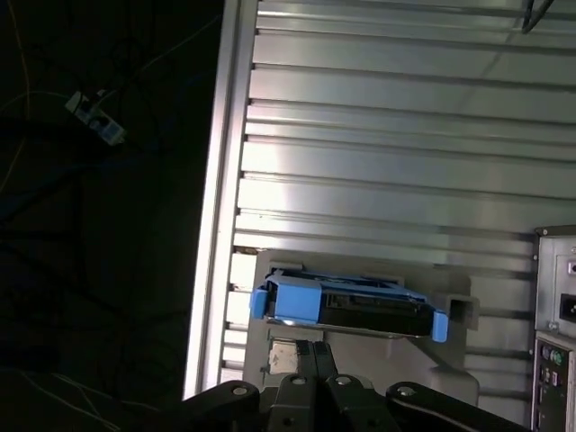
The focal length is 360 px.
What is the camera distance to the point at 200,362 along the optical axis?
0.368 m

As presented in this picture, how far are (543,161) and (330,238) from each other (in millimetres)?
237

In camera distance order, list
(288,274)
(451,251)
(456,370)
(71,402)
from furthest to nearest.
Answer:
(71,402), (451,251), (288,274), (456,370)

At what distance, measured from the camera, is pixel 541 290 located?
34.6 cm

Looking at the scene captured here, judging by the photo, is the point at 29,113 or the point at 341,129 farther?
the point at 29,113

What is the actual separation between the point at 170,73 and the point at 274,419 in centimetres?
138.3

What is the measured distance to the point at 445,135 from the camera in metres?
0.375

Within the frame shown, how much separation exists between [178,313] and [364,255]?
39.08 inches

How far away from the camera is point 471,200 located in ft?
1.211

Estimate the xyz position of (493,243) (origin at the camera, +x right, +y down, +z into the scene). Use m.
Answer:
(0.213, 0.023, 0.365)

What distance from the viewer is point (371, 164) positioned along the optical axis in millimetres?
376

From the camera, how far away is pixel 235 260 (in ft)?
1.228

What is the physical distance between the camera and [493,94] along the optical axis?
376 millimetres

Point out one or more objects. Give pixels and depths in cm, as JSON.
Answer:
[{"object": "grey holder", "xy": [378, 355], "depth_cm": 35.4}]

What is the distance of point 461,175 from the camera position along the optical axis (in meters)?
0.371

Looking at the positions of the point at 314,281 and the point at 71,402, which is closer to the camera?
the point at 314,281

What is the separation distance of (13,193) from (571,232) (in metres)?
1.538

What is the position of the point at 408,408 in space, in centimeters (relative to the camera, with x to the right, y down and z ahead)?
(3.4, 5.3, 9.9)
